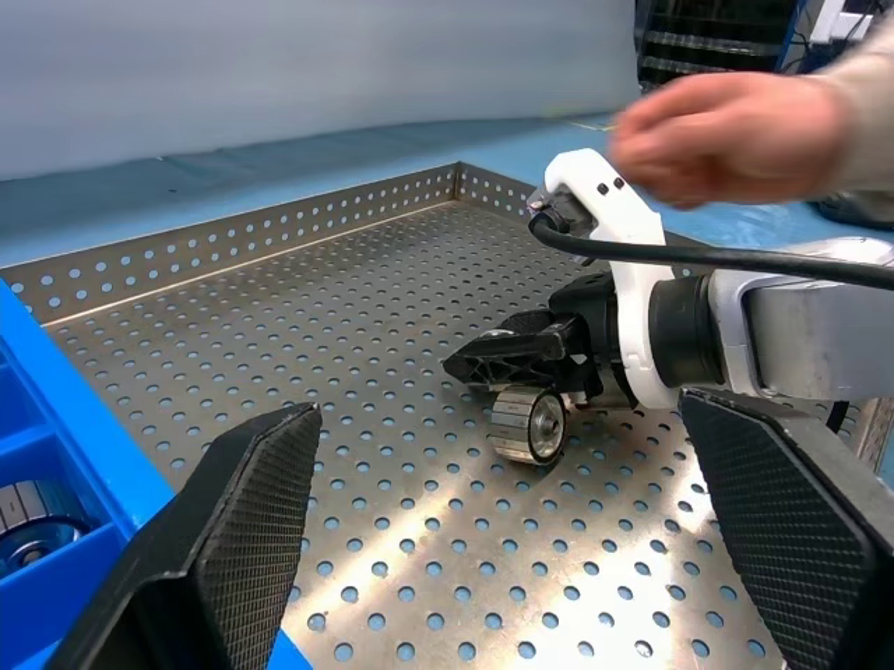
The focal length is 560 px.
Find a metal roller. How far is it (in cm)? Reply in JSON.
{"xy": [525, 433], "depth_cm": 26.1}
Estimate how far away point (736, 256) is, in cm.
17.0
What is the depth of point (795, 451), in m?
0.072
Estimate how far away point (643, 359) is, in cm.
24.7
